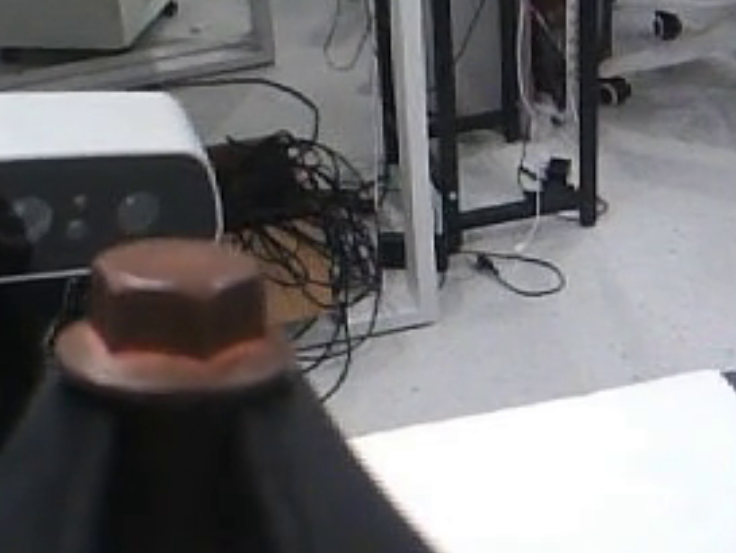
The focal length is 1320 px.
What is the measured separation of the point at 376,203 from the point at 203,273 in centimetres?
222.0

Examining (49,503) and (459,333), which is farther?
(459,333)

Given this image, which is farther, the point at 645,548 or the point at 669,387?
the point at 669,387

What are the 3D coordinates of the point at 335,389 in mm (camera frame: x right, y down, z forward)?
(-51, 169, 2052)

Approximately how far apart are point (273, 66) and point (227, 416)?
2.954 metres

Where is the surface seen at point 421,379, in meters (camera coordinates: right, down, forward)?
(0.078, 0.151, 2.067)

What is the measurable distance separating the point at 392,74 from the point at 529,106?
23.00 inches

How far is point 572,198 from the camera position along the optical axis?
242.5cm

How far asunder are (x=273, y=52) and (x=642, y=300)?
1.192 metres

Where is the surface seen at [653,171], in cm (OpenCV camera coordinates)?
(52.0, -19.9, 253.5)

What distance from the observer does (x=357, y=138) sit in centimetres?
267.1

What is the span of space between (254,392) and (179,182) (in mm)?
112

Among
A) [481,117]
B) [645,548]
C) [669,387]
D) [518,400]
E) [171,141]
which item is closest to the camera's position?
[171,141]

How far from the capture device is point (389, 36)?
2063 millimetres

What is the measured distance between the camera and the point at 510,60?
257.5 cm

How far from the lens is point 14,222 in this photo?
0.203 m

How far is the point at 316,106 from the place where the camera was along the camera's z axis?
9.198 ft

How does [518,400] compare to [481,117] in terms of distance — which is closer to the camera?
[518,400]

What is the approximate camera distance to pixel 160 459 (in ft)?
0.339

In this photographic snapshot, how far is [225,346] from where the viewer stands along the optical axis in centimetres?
10.6

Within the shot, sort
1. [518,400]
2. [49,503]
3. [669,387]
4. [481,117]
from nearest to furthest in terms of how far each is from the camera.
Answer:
[49,503] → [669,387] → [518,400] → [481,117]

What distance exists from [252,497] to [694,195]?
7.994 ft

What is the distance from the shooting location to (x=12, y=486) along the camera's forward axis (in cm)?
9.2
